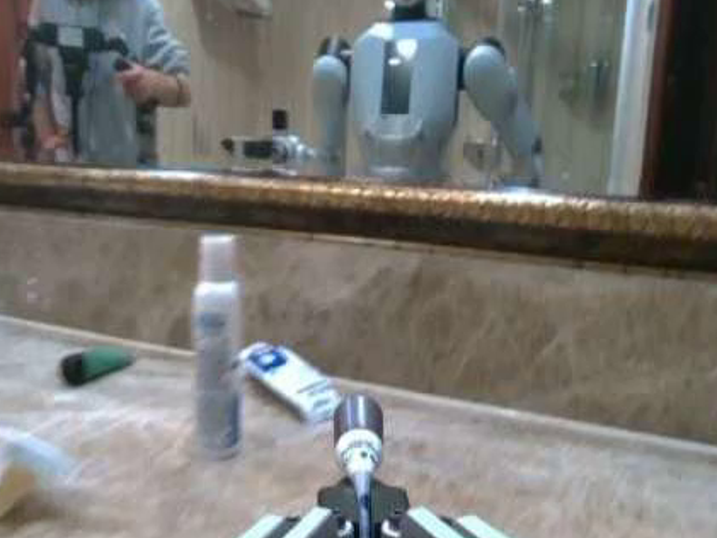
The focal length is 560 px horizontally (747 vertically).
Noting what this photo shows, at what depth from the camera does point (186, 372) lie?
652mm

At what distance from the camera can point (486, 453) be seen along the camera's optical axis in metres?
0.51

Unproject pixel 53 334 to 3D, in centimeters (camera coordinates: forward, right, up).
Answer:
(74.9, -42.7, -6.9)

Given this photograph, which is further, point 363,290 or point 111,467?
point 363,290

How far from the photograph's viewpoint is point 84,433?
47.8cm

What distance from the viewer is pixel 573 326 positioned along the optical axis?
23.16 inches

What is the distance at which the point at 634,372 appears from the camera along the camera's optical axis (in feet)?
1.88

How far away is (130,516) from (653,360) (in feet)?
1.64

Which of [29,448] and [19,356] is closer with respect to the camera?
[29,448]

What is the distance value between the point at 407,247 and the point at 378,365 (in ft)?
0.35

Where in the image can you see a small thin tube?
[358, 423]

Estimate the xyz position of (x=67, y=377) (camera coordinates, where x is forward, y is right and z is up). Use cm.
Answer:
(57.7, -31.5, -8.7)

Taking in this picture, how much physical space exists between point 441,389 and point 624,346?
0.623ft

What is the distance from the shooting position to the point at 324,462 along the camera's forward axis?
0.47 meters

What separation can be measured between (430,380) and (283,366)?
16.8cm

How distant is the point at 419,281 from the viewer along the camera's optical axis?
632 mm

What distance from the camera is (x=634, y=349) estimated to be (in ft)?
1.88
